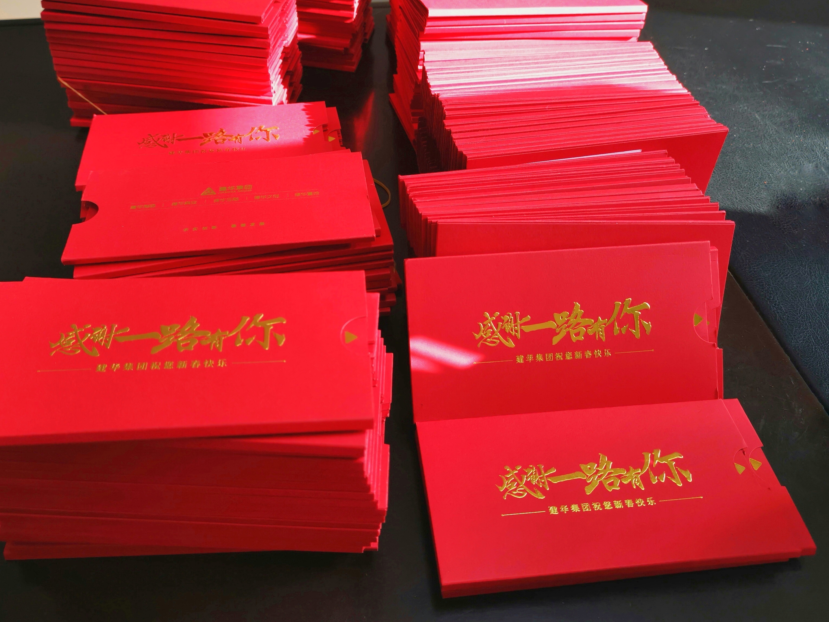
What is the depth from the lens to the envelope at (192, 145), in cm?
56.5
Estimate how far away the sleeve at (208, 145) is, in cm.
56.5
